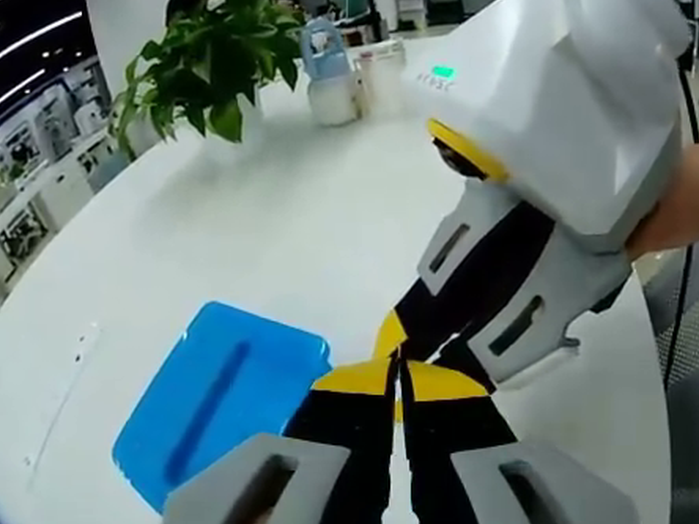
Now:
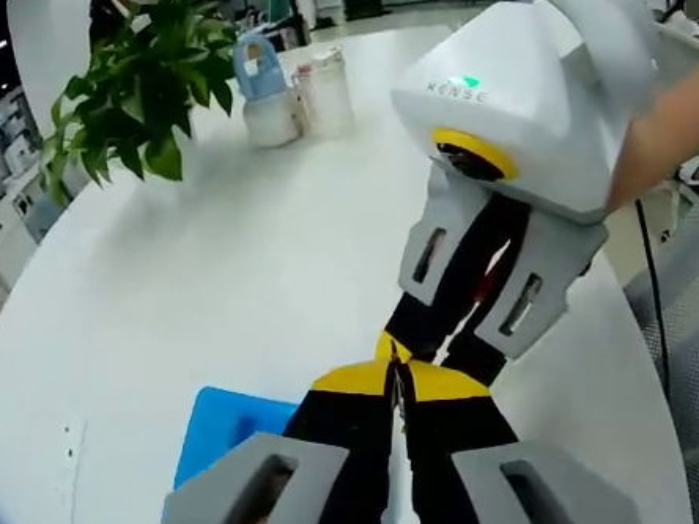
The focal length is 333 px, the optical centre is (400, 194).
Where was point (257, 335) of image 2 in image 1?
[278, 279]
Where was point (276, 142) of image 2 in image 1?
[336, 121]
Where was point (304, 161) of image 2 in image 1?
[359, 139]
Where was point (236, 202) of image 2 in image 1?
[289, 168]
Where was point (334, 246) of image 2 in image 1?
[368, 211]
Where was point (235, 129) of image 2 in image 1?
[299, 107]
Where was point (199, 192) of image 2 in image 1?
[257, 158]
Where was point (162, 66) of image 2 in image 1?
[233, 39]
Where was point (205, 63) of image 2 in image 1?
[272, 40]
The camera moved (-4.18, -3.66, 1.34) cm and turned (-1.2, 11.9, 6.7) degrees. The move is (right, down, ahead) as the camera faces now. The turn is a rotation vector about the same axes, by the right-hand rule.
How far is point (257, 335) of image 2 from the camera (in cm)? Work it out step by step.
Same point in image 1: (278, 279)
Lens distortion: too large to triangulate
Depth by eye ≈ 27.8 cm
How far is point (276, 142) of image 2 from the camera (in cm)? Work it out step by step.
Same point in image 1: (336, 121)
Lens distortion: too large to triangulate
Depth by eye ≈ 56.5 cm
